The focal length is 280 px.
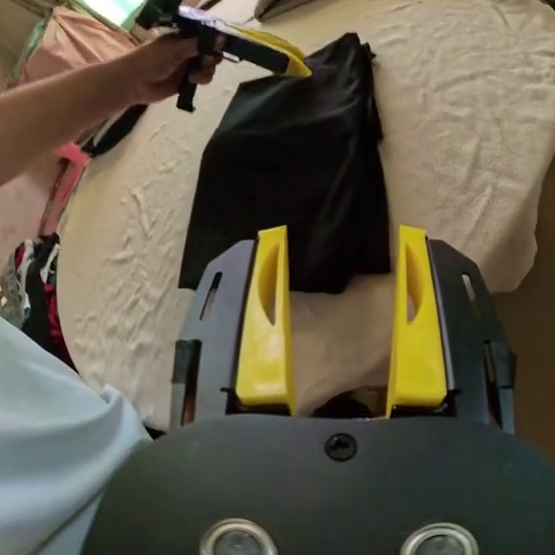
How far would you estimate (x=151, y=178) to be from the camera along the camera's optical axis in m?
0.461

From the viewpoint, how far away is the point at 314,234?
0.691 ft

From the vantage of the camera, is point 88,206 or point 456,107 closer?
point 456,107

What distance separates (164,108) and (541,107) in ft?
2.308

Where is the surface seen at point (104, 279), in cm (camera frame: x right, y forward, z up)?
(-31.4, 46.8, -1.3)

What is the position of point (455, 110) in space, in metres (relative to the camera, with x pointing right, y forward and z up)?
(0.152, 0.180, 0.143)

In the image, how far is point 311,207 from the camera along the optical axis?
0.718 ft

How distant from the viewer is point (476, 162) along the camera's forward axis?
164 millimetres

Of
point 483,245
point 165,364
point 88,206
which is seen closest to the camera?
point 483,245

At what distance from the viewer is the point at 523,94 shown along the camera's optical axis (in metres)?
0.142

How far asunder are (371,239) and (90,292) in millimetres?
535

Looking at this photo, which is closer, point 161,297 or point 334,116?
point 334,116

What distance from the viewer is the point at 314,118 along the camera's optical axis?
0.233m

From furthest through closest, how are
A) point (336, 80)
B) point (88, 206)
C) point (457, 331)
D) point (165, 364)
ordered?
point (88, 206) > point (165, 364) > point (336, 80) > point (457, 331)

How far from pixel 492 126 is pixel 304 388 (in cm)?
26.2

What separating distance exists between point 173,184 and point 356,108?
11.84 inches

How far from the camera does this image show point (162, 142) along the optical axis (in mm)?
489

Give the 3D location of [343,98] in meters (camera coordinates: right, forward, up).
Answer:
(0.057, 0.225, 0.170)

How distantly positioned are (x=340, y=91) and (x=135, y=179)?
44.3 centimetres

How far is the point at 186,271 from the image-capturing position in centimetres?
29.2

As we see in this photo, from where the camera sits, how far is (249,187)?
262mm

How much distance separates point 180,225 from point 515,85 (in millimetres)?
412

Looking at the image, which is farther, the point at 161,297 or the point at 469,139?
the point at 161,297
